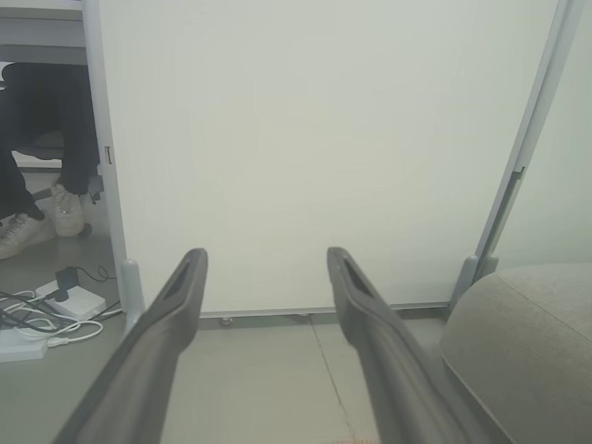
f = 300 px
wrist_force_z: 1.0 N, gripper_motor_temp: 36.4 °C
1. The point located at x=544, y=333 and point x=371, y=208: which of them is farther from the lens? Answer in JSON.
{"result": "point x=371, y=208"}
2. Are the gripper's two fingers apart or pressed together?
Apart (open)
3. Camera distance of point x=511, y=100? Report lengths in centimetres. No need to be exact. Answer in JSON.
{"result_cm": 77}
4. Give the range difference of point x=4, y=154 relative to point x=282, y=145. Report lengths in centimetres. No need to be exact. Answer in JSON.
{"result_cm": 34}
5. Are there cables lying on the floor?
Yes, there are cables on the floor at the left.
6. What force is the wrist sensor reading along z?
The wrist sensor reads 1.0 N along z.
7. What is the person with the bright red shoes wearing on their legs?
Dark trousers, but the shoes are whitish.
